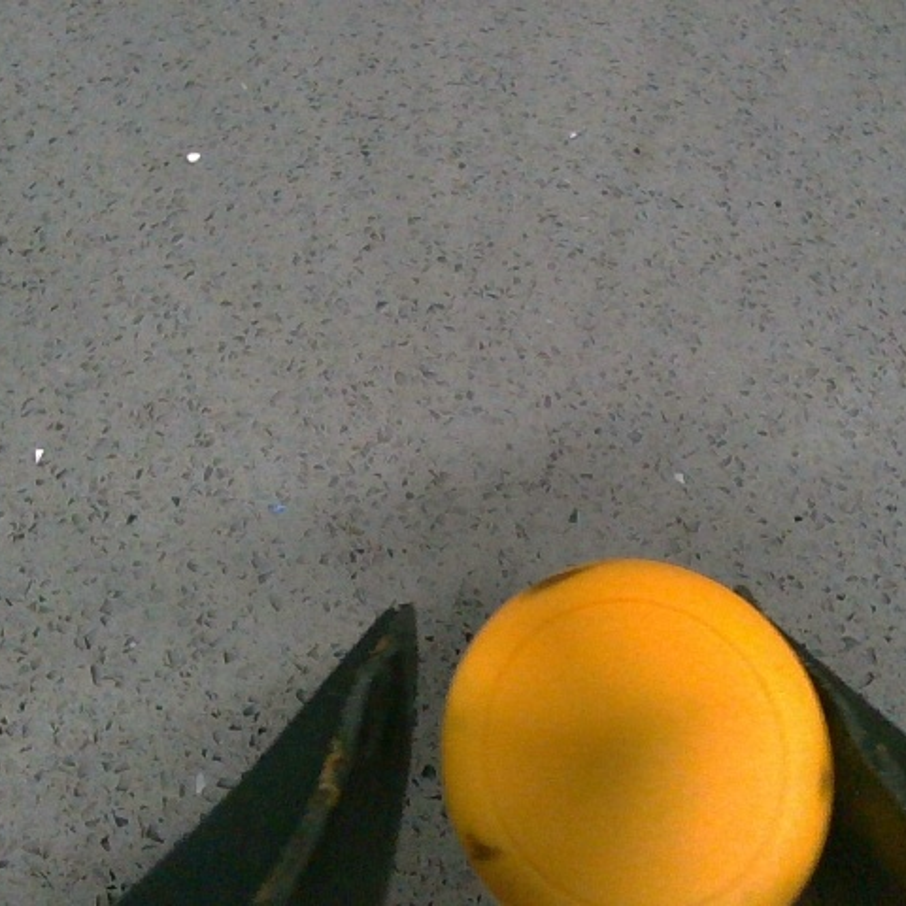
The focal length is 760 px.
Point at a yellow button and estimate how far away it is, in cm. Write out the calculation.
Location: (637, 759)
Opposite edges: (442, 733), (825, 733)
Size in pixels = 825 - 442 = 383 px
Actual size ≈ 3.8 cm
Distance = focal length × actual size / size in pixels = 760 × 3.8 / 383 = 7.5 cm
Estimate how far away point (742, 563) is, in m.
0.173
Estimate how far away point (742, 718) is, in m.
0.073
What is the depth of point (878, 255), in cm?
21.9
